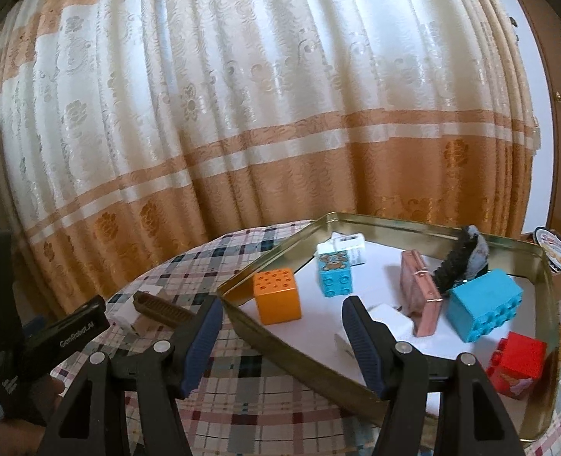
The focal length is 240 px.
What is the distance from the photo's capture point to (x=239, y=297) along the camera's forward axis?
9.35 inches

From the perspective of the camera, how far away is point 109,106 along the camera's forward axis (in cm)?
36.7

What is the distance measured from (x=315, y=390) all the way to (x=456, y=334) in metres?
0.125

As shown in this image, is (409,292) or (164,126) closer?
(409,292)

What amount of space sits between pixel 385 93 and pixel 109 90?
61.4cm

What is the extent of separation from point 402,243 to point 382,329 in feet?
0.701

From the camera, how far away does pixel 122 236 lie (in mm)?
568

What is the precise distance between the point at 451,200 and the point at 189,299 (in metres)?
0.665

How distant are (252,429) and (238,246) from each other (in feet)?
0.954

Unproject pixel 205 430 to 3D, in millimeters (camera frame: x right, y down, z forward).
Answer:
(-58, 154, 126)

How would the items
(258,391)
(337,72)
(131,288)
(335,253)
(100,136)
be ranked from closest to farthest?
(258,391) < (335,253) < (131,288) < (337,72) < (100,136)

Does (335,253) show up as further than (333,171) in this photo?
No

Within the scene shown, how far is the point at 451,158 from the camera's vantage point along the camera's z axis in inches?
19.20

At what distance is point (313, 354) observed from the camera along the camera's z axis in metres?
0.175

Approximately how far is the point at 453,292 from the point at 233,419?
0.659ft

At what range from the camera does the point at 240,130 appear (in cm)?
41.4

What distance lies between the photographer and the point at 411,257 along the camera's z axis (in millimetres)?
189

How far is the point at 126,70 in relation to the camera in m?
0.359

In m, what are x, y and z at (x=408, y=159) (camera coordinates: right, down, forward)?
(0.297, -0.162, 0.479)

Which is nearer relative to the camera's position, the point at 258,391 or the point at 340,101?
the point at 258,391

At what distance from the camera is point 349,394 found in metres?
0.110

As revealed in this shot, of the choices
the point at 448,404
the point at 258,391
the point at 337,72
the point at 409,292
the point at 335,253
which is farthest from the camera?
the point at 337,72

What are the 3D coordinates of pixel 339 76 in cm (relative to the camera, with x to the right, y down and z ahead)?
(11.9, -31.2, 40.2)
